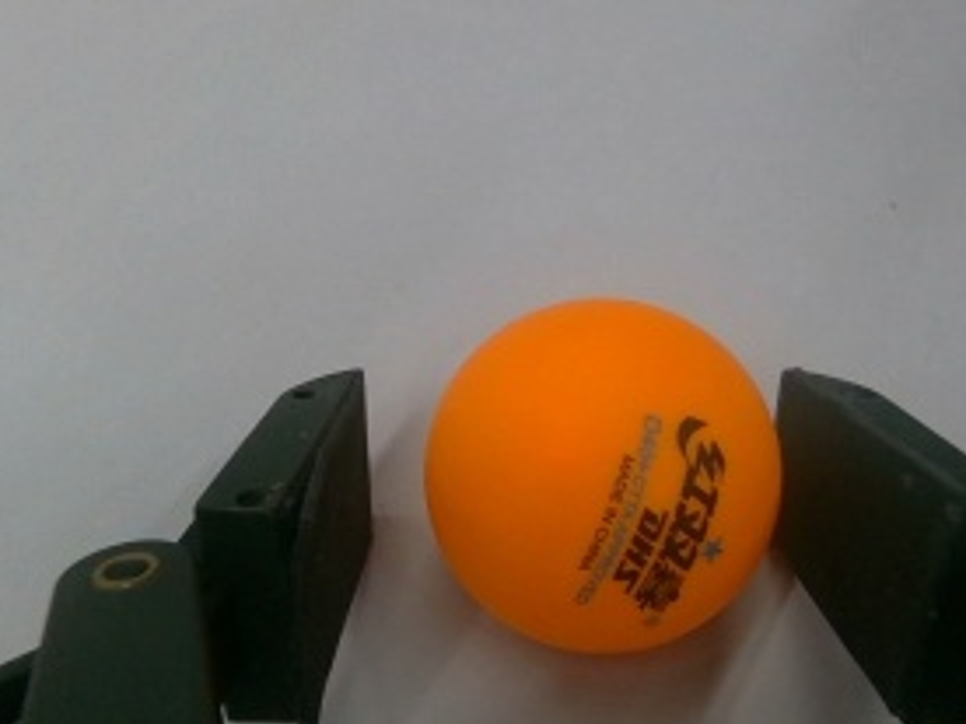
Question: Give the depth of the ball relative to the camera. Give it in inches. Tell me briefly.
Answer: Somewhere near 2.8 inches.

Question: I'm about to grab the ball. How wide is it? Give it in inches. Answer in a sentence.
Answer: I'd say 1.4 inches.

